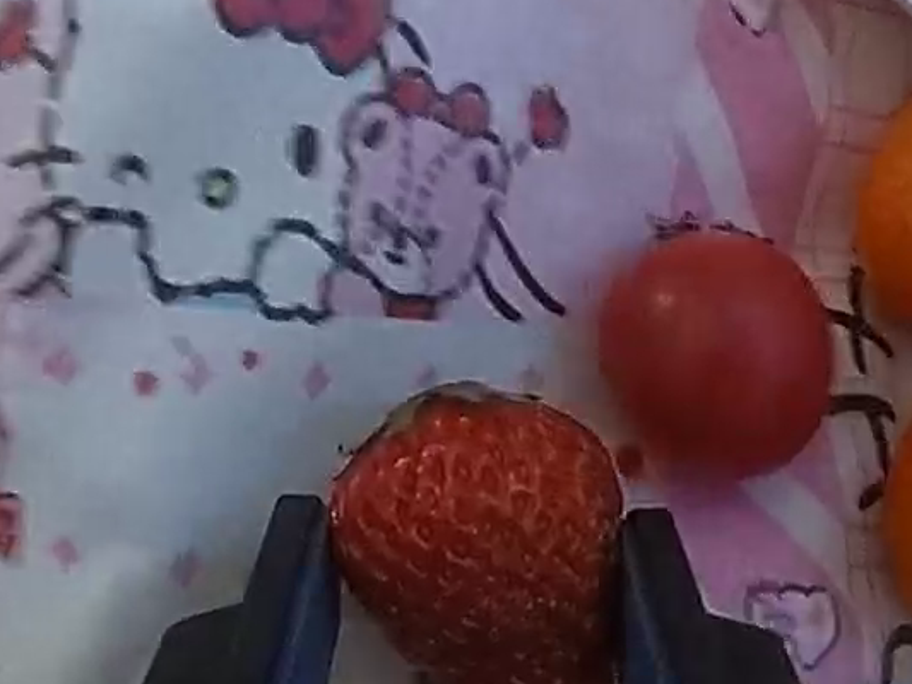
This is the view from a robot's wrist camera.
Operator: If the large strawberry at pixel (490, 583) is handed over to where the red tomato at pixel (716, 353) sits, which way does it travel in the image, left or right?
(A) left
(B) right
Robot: B
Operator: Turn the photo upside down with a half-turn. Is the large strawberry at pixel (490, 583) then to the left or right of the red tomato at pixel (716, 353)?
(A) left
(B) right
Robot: B
